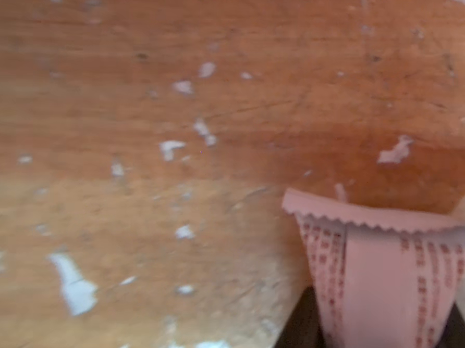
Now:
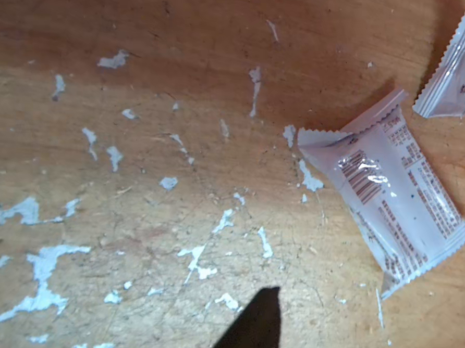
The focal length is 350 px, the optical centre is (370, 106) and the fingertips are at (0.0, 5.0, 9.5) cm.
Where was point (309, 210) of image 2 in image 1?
out of view
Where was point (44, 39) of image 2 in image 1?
[315, 141]
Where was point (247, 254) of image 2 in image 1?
out of view
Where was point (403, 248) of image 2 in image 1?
out of view
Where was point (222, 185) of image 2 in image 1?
out of view
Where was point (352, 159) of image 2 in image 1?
out of view
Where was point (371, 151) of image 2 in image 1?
out of view
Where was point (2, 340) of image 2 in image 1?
out of view
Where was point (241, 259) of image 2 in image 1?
out of view
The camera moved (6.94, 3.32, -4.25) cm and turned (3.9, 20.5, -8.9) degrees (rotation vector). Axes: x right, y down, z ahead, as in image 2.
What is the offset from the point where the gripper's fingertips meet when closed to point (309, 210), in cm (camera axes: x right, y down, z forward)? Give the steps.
Same point in image 1: out of view, so can't triangulate
Depth by eye ≈ 16.4 cm
Right of the camera ≈ -2.9 cm
Down from the camera ≈ 4.6 cm
From the fingertips = (right, down, depth) − fingertips = (-2.9, 4.6, 16.4) − (0.0, 5.0, 9.5) = (-2.9, -0.4, 6.9) cm
If I closed now, would that point be between the fingertips? no
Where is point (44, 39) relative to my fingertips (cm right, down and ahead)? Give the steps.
Same point in image 1: (315, 141)
Lens distortion: small
With the camera's turn undone = (315, 141) rotated by (-3.9, -20.5, 8.9) degrees = (164, 151)
Parallax in x = 164 − 44 = 120 px
Pixels from centre = 164 − 370 = -206 px
Depth = (focal length × move right − pixels from centre × move ahead) / parallax = (350 × 6.94 − (-206) × (-4.25)) / 120 = (2429 − 875.5) / 120 = 1553.5 / 120 = 12.9 cm
Right of the camera ≈ -12.1 cm
Down from the camera ≈ -2.3 cm
From the fingertips = (right, down, depth) − fingertips = (-12.1, -2.3, 12.9) − (0.0, 5.0, 9.5) = (-12.1, -7.3, 3.4) cm
If I closed now, would that point be between the fingertips? no
